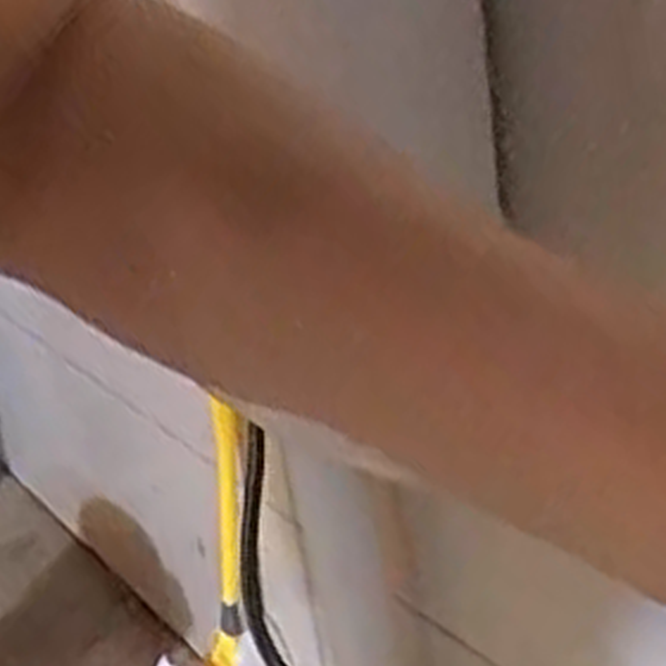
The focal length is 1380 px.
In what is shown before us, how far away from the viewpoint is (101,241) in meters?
0.33

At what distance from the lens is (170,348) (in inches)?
12.72

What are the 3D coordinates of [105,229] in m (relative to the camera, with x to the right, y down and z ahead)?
(-0.054, -0.024, 0.325)

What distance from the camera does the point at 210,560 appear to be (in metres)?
1.31

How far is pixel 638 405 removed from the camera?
21.5 centimetres

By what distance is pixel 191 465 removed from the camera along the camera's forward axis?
1.29 metres

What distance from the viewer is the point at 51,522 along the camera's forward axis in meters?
1.76

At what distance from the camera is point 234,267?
29.7 centimetres

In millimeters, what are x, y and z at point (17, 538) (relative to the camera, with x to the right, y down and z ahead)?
(-401, 262, 1756)

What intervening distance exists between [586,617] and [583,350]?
639 millimetres

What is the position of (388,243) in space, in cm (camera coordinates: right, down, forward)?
(1.0, -1.7, 25.6)

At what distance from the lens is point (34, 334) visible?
1561 millimetres

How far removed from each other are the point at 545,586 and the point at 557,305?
0.65 meters

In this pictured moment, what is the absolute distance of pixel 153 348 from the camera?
0.33m
